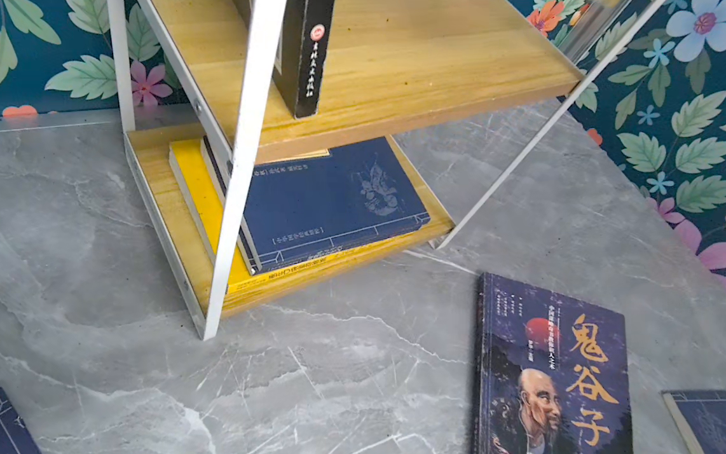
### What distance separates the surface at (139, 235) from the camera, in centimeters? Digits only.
36.6

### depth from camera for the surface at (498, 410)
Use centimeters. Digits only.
40.2

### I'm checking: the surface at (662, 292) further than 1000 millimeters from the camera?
No.

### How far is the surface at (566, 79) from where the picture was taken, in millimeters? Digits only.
353

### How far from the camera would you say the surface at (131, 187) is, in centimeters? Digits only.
39.1

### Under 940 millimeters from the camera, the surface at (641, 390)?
Yes.

